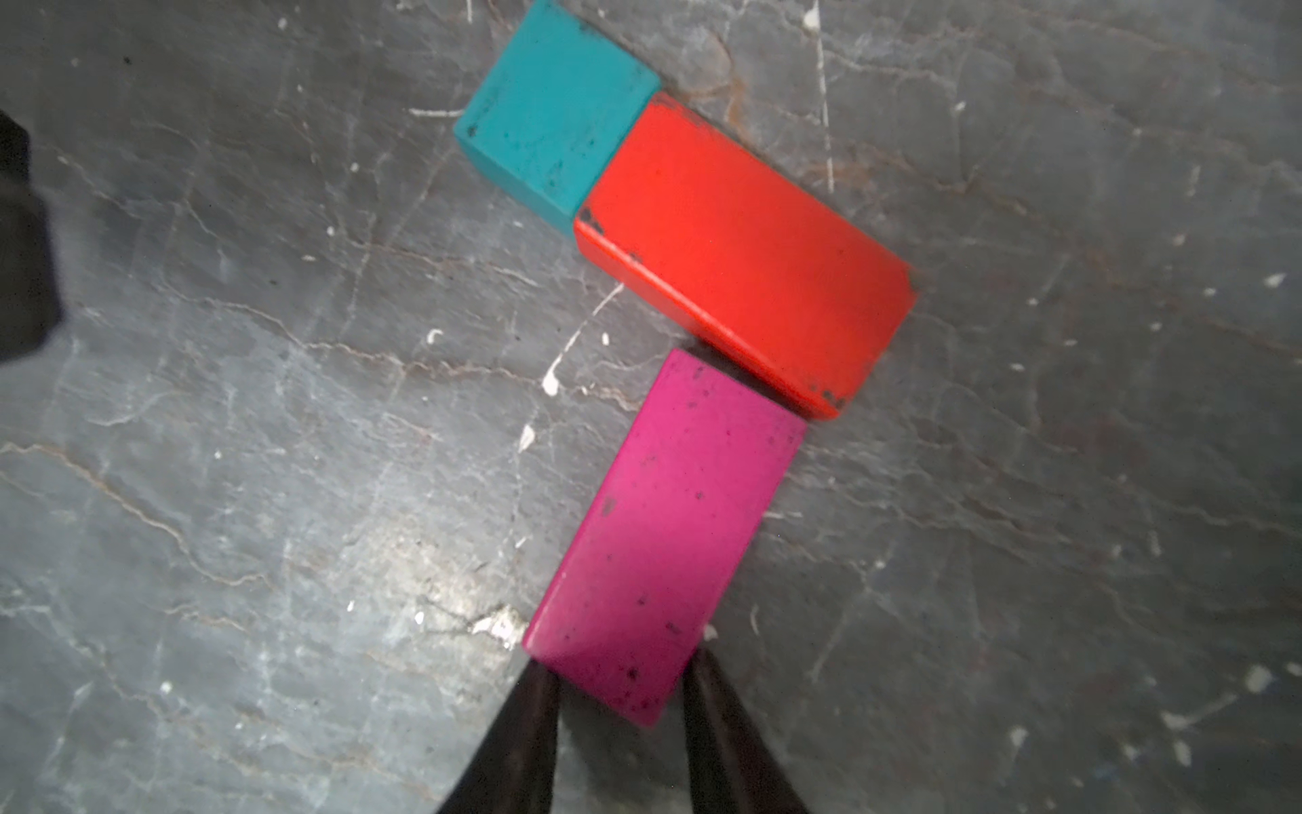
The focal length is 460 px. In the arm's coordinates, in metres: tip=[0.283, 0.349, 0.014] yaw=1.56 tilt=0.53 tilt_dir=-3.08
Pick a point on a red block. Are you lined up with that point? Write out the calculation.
Red block: at (698, 227)
Spot straight below the gripper: (630, 668)
Error right in the image ≈ 0.012 m
Error up in the image ≈ 0.081 m
Image right, in the arm's axes = (cos(yaw), sin(yaw)) = (cos(1.56), sin(1.56)) = (0.011, 1.000)
Image up, in the arm's axes = (-sin(yaw), cos(yaw)) = (-1.000, 0.011)
Move = error right × image right + error up × image up = 0.012 × (0.011, 1.000) + 0.081 × (-1.000, 0.011) = (-0.081, 0.013) m
Goal = tip + move = (0.283, 0.349) + (-0.081, 0.013) = (0.202, 0.362) m
Distance to move = √((-0.081)² + 0.013²) = 0.082 m
Lined up (within 0.02 m)? 0.082 ≥ 0.02, so no
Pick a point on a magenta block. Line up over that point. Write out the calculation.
Magenta block: at (712, 442)
Spot straight below the gripper: (630, 668)
Error right in the image ≈ 0.015 m
Error up in the image ≈ 0.044 m
Image right, in the arm's axes = (cos(yaw), sin(yaw)) = (cos(1.56), sin(1.56)) = (0.011, 1.000)
Image up, in the arm's axes = (-sin(yaw), cos(yaw)) = (-1.000, 0.011)
Move = error right × image right + error up × image up = 0.015 × (0.011, 1.000) + 0.044 × (-1.000, 0.011) = (-0.044, 0.015) m
Goal = tip + move = (0.283, 0.349) + (-0.044, 0.015) = (0.239, 0.364) m
Distance to move = √((-0.044)² + 0.015²) = 0.046 m
Already lined up (within 0.02 m)? 0.046 ≥ 0.02, so no
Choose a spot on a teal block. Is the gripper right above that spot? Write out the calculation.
Teal block: at (558, 103)
Spot straight below the gripper: (630, 668)
Error right in the image ≈ -0.014 m
Error up in the image ≈ 0.103 m
Image right, in the arm's axes = (cos(yaw), sin(yaw)) = (cos(1.56), sin(1.56)) = (0.011, 1.000)
Image up, in the arm's axes = (-sin(yaw), cos(yaw)) = (-1.000, 0.011)
Move = error right × image right + error up × image up = -0.014 × (0.011, 1.000) + 0.103 × (-1.000, 0.011) = (-0.103, -0.013) m
Goal = tip + move = (0.283, 0.349) + (-0.103, -0.013) = (0.180, 0.336) m
Distance to move = √((-0.103)² + (-0.013)²) = 0.104 m
Lined up (within 0.02 m)? 0.104 ≥ 0.02, so no
